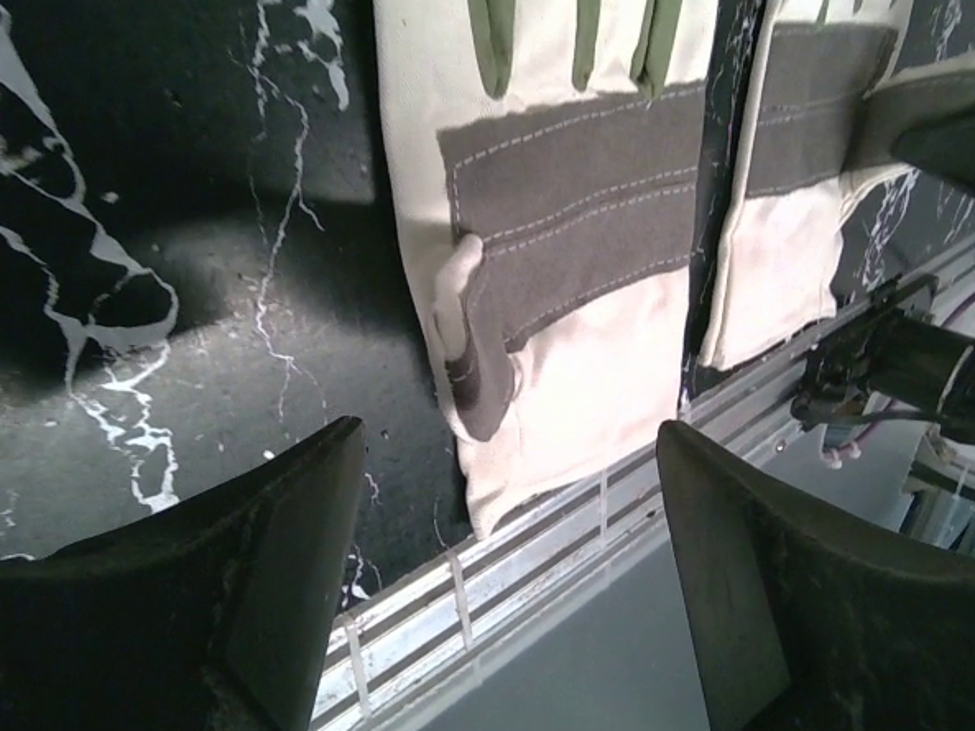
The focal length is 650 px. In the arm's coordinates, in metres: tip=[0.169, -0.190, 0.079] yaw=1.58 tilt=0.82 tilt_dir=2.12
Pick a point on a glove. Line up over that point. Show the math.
Glove: pixel (543, 73)
Spot straight below the gripper: (358, 332)
Gap right in the image ≈ 0.062 m
Gap up in the image ≈ 0.070 m
Image right, in the arm's axes = (cos(yaw), sin(yaw)) = (cos(1.58), sin(1.58)) = (-0.009, 1.000)
Image up, in the arm's axes = (-sin(yaw), cos(yaw)) = (-1.000, -0.009)
Move = gap right × image right + gap up × image up = 0.062 × (-0.009, 1.000) + 0.070 × (-1.000, -0.009) = (-0.071, 0.061) m
Target = tip + move = (0.169, -0.190) + (-0.071, 0.061) = (0.098, -0.129) m
Length of the move = √((-0.071)² + 0.061²) = 0.094 m
Lined up to begin with (within 0.02 m)? 0.094 ≥ 0.02, so no
